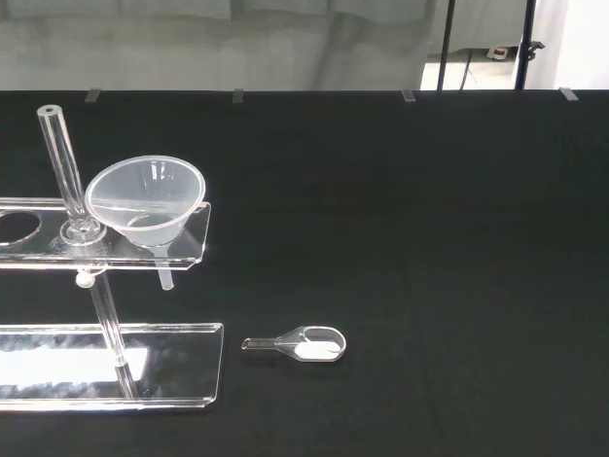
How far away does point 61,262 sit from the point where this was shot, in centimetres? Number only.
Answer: 45.3
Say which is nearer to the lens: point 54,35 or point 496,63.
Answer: point 54,35
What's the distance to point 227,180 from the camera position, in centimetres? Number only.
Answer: 83.5
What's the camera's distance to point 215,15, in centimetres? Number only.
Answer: 110.3
